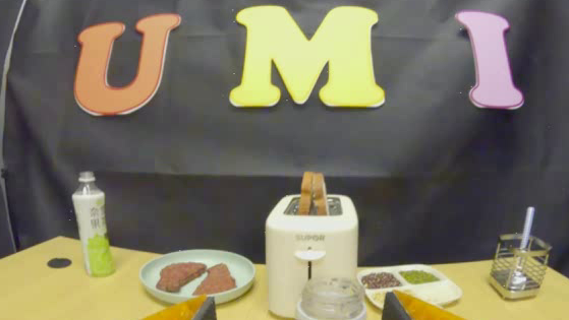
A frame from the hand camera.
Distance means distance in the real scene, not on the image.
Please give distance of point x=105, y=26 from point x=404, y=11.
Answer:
Approx. 792 millimetres.
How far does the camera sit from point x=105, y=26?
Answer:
Approx. 738 millimetres.
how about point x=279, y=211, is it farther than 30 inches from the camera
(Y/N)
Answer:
N.
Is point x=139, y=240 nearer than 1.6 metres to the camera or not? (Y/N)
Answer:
Y.
